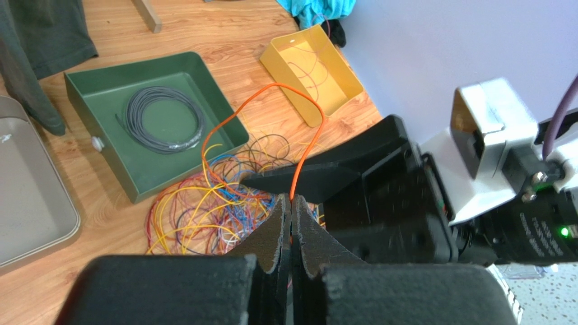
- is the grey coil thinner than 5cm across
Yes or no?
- No.
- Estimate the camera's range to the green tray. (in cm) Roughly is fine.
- 44cm.
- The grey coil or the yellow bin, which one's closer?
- The grey coil.
